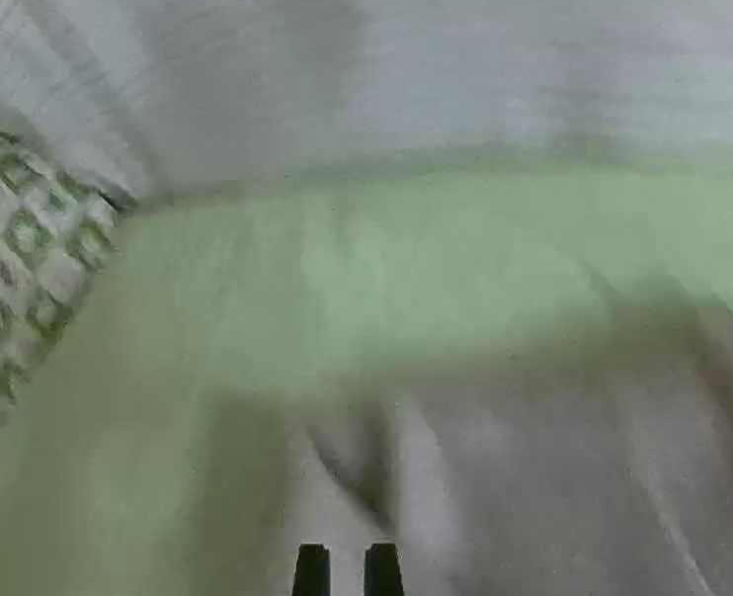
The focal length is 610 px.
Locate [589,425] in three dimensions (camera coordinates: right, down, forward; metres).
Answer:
(0.076, 0.041, 0.195)

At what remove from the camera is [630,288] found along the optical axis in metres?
0.21

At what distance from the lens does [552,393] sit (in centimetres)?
20.9

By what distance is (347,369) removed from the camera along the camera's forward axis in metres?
0.27

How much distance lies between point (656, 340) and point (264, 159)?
23.0 cm

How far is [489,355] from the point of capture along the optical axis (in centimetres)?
23.2

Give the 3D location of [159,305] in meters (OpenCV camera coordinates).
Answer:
(-0.132, 0.002, 0.376)

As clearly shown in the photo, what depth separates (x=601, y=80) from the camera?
7.92 inches

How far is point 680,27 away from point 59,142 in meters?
0.40

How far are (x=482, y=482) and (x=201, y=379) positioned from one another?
0.592ft

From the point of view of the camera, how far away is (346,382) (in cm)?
26.8

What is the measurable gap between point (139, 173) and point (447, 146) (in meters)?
0.23

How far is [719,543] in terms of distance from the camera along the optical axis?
0.14 m

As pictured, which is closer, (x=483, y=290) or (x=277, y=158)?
(x=483, y=290)

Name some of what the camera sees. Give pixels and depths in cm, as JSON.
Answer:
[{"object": "garment", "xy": [694, 594], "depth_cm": 14.1}]

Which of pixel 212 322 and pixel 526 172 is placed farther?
pixel 212 322

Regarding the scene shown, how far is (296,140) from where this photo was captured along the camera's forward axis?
311 millimetres

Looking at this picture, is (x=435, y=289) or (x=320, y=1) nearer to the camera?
(x=320, y=1)
